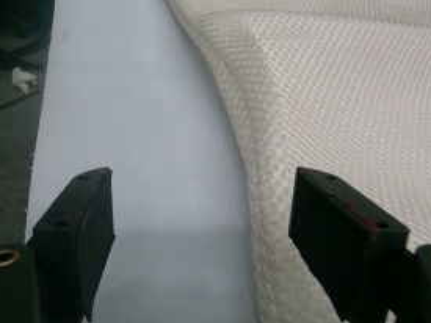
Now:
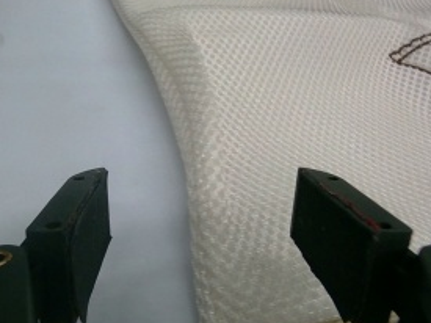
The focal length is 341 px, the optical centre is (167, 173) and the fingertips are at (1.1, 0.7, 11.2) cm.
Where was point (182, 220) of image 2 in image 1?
[241, 215]
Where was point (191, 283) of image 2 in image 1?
[252, 276]
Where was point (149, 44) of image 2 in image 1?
[210, 45]
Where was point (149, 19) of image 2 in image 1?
[212, 21]
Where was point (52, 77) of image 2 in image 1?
[112, 73]
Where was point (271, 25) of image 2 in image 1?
[332, 32]
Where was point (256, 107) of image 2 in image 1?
[315, 111]
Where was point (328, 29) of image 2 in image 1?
[390, 37]
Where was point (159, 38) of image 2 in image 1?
[221, 39]
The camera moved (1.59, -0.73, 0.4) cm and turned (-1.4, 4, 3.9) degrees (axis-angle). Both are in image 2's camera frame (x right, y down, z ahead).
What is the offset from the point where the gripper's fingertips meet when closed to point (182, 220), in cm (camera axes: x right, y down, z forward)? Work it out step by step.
Match in image 1: (241, 215)
Lens distortion: small
Without the rotation = (241, 215) rotated by (1.4, -4, -3.9) degrees = (219, 202)
Parallax in x = 219 − 182 = 37 px
Pixels from centre = 219 − 167 = 52 px
Depth = (focal length × move right − pixels from centre × move ahead) / parallax = (341 × 1.59 − 52 × 0.4) / 37 = (542.19 − 20.8) / 37 = 521.39 / 37 = 14.1 cm
Right of the camera = (x − centre x) × depth / focal length = (182 − 167) × 14.1 / 341 = 0.6 cm
Down from the camera = (y − centre y) × depth / focal length = (220 − 173) × 14.1 / 341 = 1.9 cm
Offset = (right, down, depth) − fingertips = (0.6, 1.9, 14.1) − (1.1, 0.7, 11.2) = (-0.5, 1.2, 2.9) cm
Between the fingers? no
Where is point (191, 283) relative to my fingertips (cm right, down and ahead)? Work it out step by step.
Match in image 1: (252, 276)
Lens distortion: small
Without the rotation = (252, 276) rotated by (1.4, -4, -3.9) degrees = (233, 260)
Parallax in x = 233 − 191 = 42 px
Pixels from centre = 233 − 167 = 66 px
Depth = (focal length × move right − pixels from centre × move ahead) / parallax = (341 × 1.59 − 66 × 0.4) / 42 = (542.19 − 26.4) / 42 = 515.79 / 42 = 12.3 cm
Right of the camera = (x − centre x) × depth / focal length = (191 − 167) × 12.3 / 341 = 0.9 cm
Down from the camera = (y − centre y) × depth / focal length = (283 − 173) × 12.3 / 341 = 4.0 cm
Offset = (right, down, depth) − fingertips = (0.9, 4.0, 12.3) − (1.1, 0.7, 11.2) = (-0.2, 3.3, 1.1) cm
Between the fingers? no
